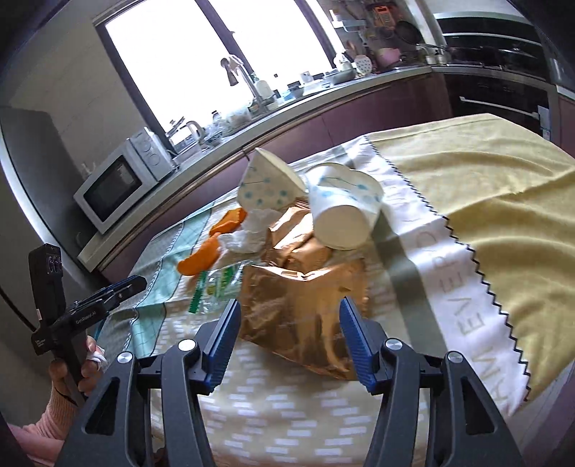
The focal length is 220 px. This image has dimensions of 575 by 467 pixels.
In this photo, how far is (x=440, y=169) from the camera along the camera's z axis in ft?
0.74

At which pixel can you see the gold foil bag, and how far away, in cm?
[306,298], 15.0 cm

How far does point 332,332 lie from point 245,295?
0.270ft

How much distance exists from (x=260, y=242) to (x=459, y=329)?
0.23 meters

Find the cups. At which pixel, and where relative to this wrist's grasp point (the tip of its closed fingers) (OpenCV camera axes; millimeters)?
(267, 187), offset (-29, -119, 159)

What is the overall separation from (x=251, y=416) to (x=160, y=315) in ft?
0.68

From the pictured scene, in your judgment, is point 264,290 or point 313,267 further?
point 313,267

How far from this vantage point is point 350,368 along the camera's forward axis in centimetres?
12.5

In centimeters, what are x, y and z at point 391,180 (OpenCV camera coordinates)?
(13.3, -8.9, 25.4)

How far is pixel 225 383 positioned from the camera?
6.11 inches

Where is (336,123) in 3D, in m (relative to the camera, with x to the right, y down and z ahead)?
(0.198, -0.523, 0.796)

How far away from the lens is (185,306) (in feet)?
0.82

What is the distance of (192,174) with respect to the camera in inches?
26.00

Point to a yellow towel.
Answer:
(495, 200)

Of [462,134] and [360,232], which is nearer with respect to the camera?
[360,232]

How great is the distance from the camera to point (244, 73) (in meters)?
0.93

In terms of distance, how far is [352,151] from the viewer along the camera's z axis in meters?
0.35

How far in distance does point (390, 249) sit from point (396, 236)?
14 mm

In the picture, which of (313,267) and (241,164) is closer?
(313,267)

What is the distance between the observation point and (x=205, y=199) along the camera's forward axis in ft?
2.35
